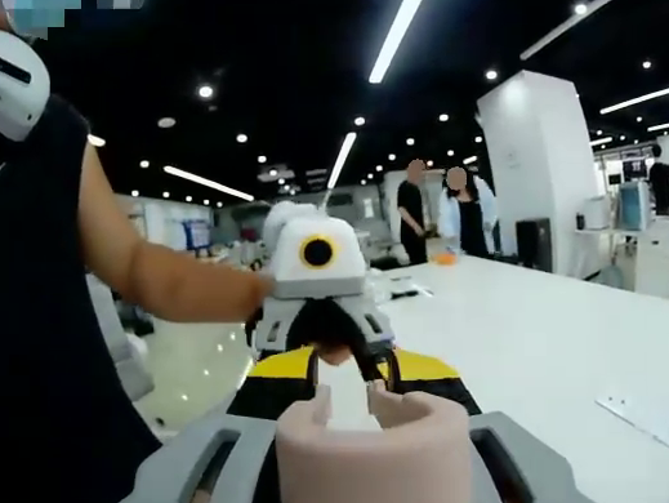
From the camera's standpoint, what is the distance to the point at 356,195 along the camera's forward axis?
226.27 inches

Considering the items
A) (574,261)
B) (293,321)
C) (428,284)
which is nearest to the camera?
(293,321)

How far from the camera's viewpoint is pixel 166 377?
6.612 ft

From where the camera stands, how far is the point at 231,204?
5.81 metres

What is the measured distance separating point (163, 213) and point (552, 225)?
258.93 inches

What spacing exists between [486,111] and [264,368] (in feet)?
13.07

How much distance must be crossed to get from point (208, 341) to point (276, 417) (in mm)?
3376

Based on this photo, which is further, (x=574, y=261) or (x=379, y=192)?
(x=379, y=192)

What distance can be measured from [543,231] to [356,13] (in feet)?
9.02

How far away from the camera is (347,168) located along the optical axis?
559.9 centimetres

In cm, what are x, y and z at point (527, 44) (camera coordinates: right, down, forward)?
(201.0, -216.7, 169.7)

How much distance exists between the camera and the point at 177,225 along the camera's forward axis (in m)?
5.25

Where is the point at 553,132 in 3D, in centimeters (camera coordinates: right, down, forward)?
(236.2, -126.3, 204.2)

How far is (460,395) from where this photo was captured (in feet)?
0.23

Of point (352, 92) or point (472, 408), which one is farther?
point (352, 92)

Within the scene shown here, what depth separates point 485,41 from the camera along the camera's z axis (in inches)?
72.75

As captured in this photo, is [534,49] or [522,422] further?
[534,49]

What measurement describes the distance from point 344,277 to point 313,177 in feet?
18.52

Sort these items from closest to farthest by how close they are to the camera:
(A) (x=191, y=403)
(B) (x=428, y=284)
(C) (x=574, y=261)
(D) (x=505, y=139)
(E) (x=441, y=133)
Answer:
(B) (x=428, y=284), (A) (x=191, y=403), (C) (x=574, y=261), (D) (x=505, y=139), (E) (x=441, y=133)

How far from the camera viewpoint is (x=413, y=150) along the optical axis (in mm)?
5192

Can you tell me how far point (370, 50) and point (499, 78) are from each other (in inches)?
65.11

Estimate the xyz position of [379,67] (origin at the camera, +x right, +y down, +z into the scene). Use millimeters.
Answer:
(408, -1765, 2179)

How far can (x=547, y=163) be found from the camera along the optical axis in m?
2.10
